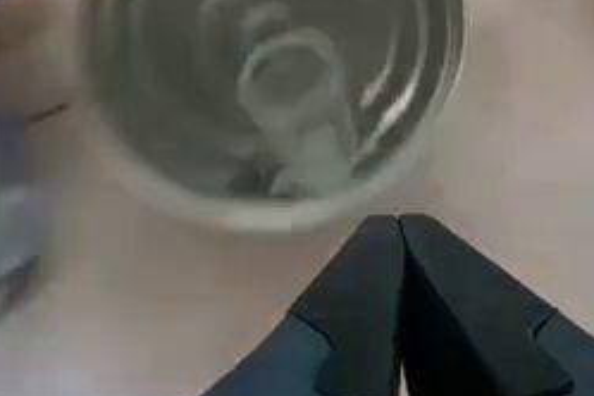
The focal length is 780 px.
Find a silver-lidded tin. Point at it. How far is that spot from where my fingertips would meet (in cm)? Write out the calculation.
Where the fingertips would meet: at (406, 253), depth: about 11.0 cm
Silver-lidded tin: at (273, 22), depth: about 16.0 cm
Ahead = object depth - fingertip depth = 16.0 - 11.0 = 5.0 cm
Right of the fingertips: about -2.3 cm
Down from the fingertips: about -3.9 cm
Total distance = sqrt(ahead^2 + right^2 + down^2) = sqrt(5.0^2 + (-2.3)^2 + (-3.9)^2) = 6.7 cm
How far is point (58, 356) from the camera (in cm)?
19.2
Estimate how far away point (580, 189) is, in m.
0.201
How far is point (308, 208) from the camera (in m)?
0.157
